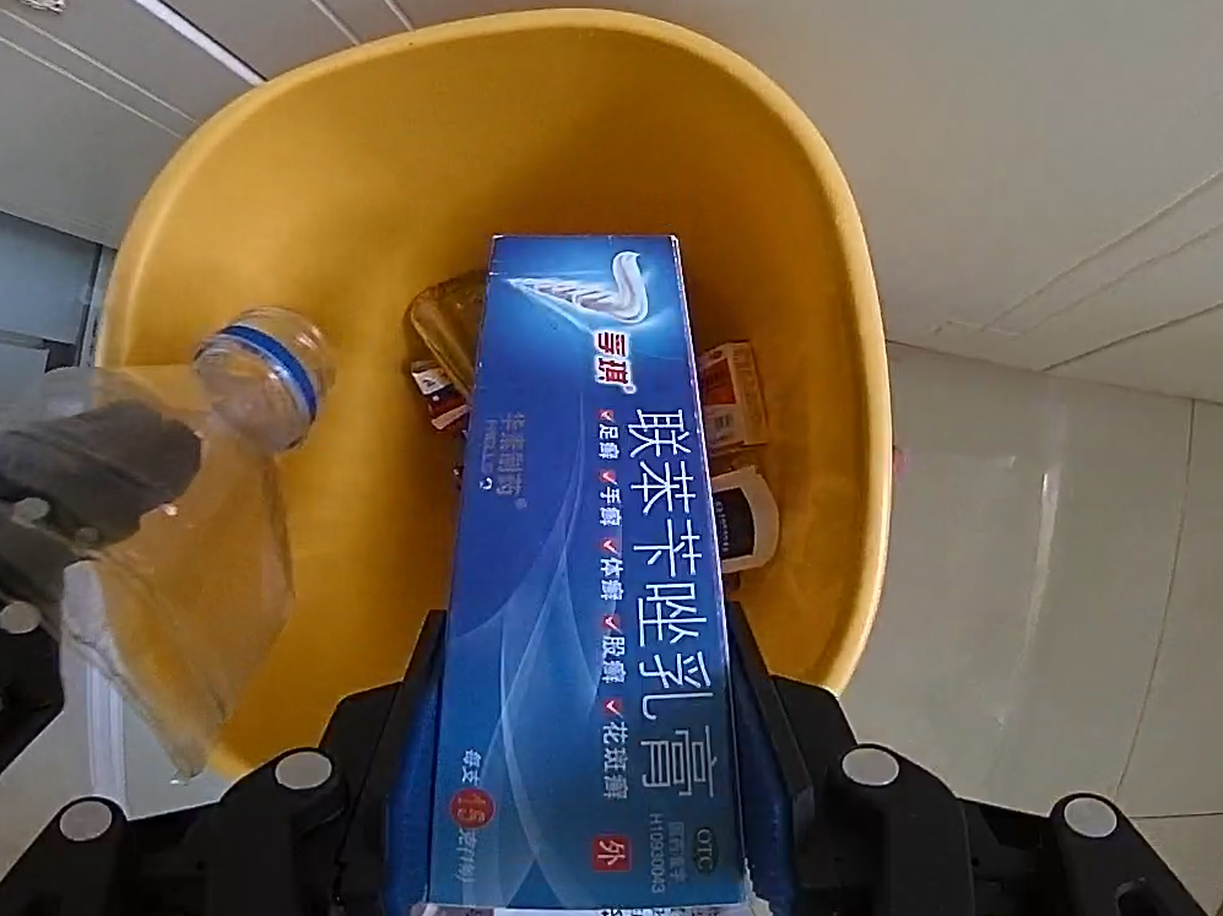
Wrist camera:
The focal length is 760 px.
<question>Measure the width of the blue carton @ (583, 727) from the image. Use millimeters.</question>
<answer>38 mm.</answer>
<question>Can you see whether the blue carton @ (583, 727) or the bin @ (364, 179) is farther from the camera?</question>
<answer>The bin.</answer>
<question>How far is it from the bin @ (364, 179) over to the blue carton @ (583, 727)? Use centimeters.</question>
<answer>21.7 cm.</answer>
